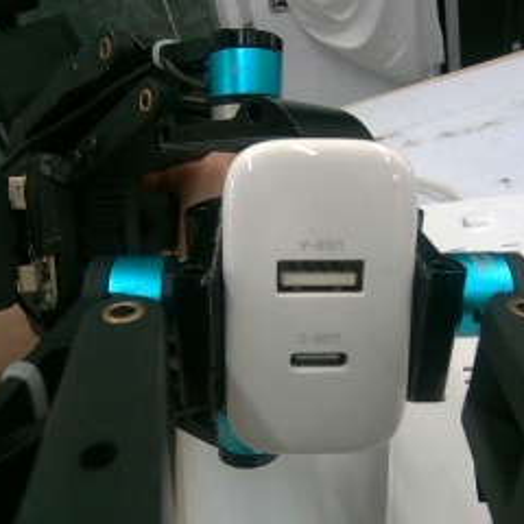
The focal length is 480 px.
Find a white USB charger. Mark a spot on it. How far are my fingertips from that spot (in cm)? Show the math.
Where the fingertips would meet: at (299, 288), depth: about 11.2 cm
White USB charger: at (319, 206), depth: about 8.3 cm
Ahead = object depth - fingertip depth = 8.3 - 11.2 = -2.9 cm
Right of the fingertips: about 0.1 cm
Down from the fingertips: about -1.6 cm
Distance = sqrt(ahead^2 + right^2 + down^2) = sqrt((-2.9)^2 + 0.1^2 + (-1.6)^2) = 3.3 cm
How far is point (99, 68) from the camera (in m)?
0.12
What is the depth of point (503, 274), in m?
0.09
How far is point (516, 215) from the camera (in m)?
0.26
